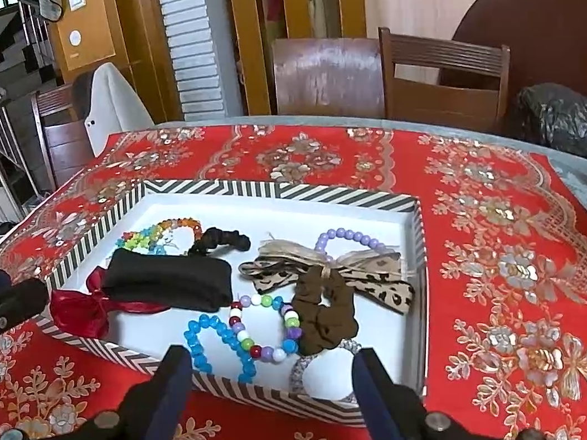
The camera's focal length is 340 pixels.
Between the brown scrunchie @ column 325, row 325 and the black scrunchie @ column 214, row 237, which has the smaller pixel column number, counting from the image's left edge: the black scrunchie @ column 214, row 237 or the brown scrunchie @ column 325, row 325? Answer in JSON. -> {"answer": "the black scrunchie"}
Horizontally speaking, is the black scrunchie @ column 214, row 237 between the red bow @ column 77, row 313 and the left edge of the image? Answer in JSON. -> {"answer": "no"}
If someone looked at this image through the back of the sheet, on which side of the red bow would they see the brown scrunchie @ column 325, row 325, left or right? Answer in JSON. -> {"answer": "left"}
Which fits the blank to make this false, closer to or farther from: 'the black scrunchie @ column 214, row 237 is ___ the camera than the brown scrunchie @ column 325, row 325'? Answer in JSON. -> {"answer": "closer to"}
